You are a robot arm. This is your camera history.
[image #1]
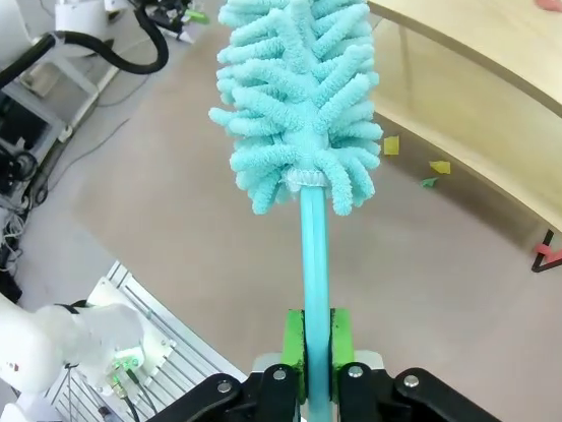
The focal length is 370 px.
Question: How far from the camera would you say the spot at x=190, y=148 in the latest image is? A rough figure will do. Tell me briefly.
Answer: It's roughly 66 cm from the lens.

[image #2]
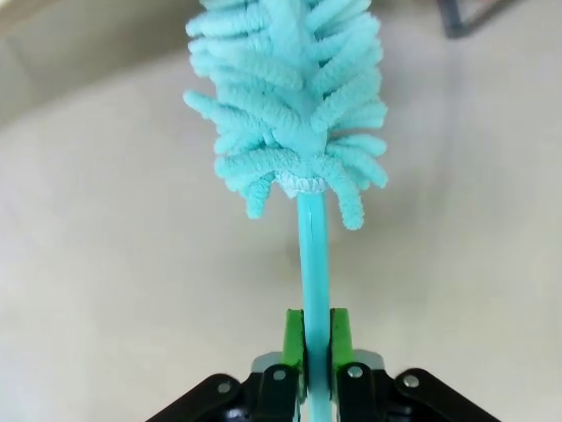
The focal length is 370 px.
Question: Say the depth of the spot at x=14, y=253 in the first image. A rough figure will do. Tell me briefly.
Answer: About 181 cm from the camera.

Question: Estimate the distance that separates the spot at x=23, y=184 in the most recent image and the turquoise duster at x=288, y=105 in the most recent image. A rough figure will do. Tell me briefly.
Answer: My estimate is 27 cm.

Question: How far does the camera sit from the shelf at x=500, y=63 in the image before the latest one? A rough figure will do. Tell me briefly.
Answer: It's roughly 23 cm from the lens.

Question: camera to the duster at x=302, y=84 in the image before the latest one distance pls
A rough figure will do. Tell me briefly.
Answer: Somewhere near 12 cm.

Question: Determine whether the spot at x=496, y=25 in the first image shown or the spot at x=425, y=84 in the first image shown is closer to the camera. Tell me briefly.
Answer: The spot at x=496, y=25 in the first image shown, I think.

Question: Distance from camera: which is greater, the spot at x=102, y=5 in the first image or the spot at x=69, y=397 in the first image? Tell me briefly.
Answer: The spot at x=69, y=397 in the first image is the farther one.

